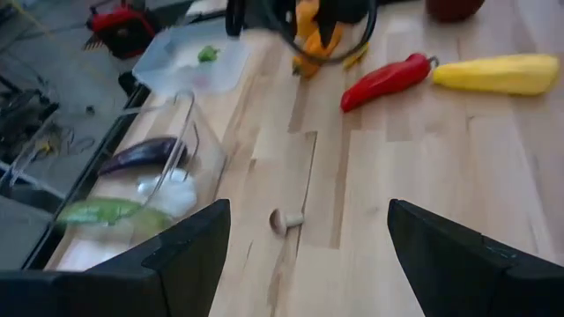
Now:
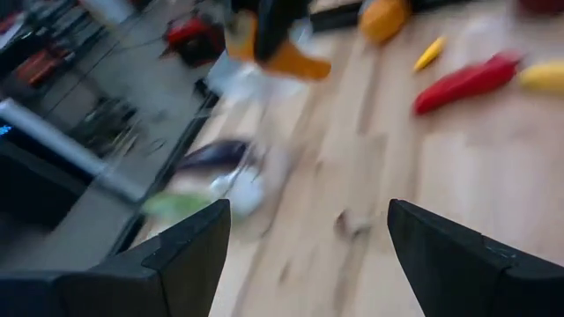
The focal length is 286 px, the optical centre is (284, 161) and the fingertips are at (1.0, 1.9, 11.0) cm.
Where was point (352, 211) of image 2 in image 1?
[285, 208]
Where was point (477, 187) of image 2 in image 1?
[397, 179]
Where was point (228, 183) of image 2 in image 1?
[156, 186]
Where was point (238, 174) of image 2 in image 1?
[166, 176]
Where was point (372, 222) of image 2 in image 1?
[303, 218]
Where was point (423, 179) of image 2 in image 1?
[350, 173]
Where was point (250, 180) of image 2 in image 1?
[181, 182]
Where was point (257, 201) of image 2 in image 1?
[189, 203]
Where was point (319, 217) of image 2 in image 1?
[253, 215]
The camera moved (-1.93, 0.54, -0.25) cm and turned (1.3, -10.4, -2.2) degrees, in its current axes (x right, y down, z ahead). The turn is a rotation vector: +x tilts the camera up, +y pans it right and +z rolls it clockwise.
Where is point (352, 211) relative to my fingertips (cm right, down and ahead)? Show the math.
Same point in image 1: (285, 208)
Lens distortion: small
With the camera's turn undone = (285, 208) rotated by (-1.3, 10.4, 2.2) degrees = (336, 217)
Disparity in x = 336 - 352 = -16 px
Pixels from centre = 336 - 284 = 52 px
Depth = (focal length × move right - pixels from centre × move ahead) / disparity = (286 × (-1.93) - 52 × (-0.25)) / (-16) = (-551.98 - (-13)) / (-16) = -538.98 / (-16) = 33.7 cm
Right of the camera = (x - centre x) × depth / focal length = (352 - 284) × 33.7 / 286 = 8.0 cm
Down from the camera = (y - centre y) × depth / focal length = (211 - 161) × 33.7 / 286 = 5.9 cm
Offset = (right, down, depth) - fingertips = (8.0, 5.9, 33.7) - (1.0, 1.9, 11.0) = (7.0, 4.0, 22.7) cm
Would the fingertips close on that exact spot? no
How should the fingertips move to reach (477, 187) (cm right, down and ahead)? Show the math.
Same point in image 1: (397, 179)
Lens distortion: small, but the parallax is too slight for a reliable depth
Depth ≈ 28.7 cm
Right of the camera ≈ 19.6 cm
Down from the camera ≈ 2.6 cm
Offset = (right, down, depth) - fingertips = (19.6, 2.6, 28.7) - (1.0, 1.9, 11.0) = (18.6, 0.7, 17.7) cm
Would the fingertips close on that exact spot? no
